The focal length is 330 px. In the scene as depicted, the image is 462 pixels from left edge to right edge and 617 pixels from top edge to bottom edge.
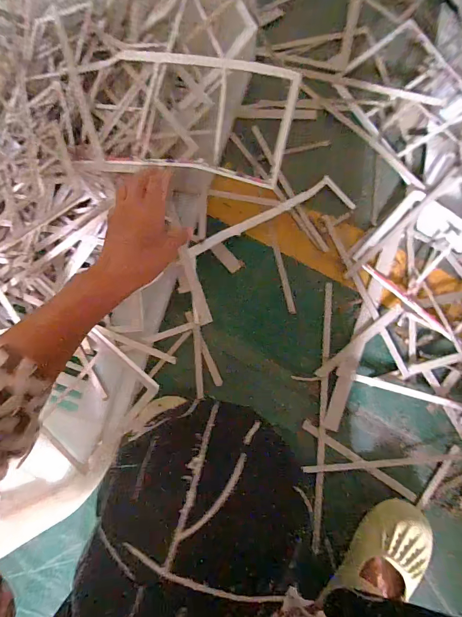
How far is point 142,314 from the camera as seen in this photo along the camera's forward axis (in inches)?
20.15

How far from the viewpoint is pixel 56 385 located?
49.9 cm

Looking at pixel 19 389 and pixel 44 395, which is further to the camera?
pixel 44 395

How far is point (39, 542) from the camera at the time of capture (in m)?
0.35

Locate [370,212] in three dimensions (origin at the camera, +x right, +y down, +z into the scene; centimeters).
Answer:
(24.2, -16.6, 57.7)

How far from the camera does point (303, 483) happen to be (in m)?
0.51

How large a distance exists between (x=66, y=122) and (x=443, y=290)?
644mm

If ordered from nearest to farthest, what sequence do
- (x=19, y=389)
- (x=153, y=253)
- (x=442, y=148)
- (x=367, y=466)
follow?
(x=19, y=389)
(x=153, y=253)
(x=367, y=466)
(x=442, y=148)

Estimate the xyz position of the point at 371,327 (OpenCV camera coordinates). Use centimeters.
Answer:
(23.2, 3.1, 54.9)

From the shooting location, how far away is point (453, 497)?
1.717ft

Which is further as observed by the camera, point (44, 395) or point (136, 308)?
point (136, 308)

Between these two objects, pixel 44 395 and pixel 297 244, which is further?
pixel 297 244

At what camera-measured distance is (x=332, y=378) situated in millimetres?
540

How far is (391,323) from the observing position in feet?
1.80

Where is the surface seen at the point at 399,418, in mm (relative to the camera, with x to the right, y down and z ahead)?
(270, 176, 535)

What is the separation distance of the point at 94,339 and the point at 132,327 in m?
0.06

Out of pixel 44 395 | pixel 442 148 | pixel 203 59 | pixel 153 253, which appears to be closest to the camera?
pixel 44 395

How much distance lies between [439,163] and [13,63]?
2.438 feet

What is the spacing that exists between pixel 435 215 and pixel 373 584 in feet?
1.86

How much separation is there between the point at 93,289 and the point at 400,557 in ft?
1.75

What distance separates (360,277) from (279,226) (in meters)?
0.16

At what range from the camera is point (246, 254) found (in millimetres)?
565

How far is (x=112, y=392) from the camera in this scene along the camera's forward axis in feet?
1.70
